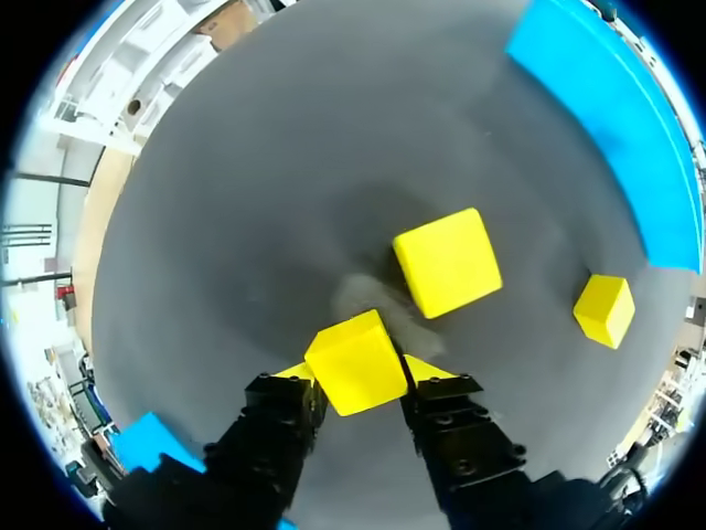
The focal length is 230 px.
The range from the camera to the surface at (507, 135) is 10 cm.
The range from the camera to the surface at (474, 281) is 7 cm.
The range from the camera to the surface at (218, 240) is 11 cm.
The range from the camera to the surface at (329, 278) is 11 cm.
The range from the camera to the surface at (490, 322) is 10 cm.
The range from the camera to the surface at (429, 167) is 10 cm.
